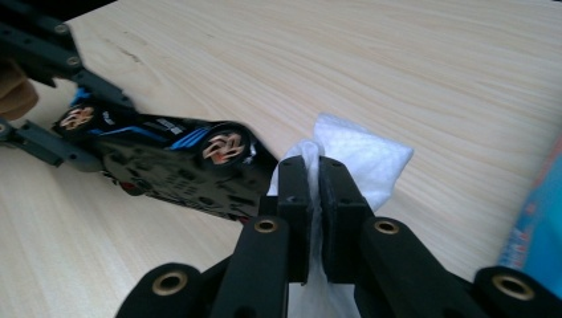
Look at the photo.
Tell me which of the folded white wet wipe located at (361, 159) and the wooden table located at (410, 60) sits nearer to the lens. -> folded white wet wipe
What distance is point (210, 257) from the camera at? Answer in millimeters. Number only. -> 163
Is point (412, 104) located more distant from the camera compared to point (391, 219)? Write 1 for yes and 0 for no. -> 1
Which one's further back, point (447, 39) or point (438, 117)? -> point (447, 39)
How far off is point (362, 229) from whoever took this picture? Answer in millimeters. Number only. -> 67
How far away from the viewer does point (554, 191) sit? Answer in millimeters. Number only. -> 122
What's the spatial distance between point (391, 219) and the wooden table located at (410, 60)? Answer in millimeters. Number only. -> 238
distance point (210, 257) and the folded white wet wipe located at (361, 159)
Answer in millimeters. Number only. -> 110
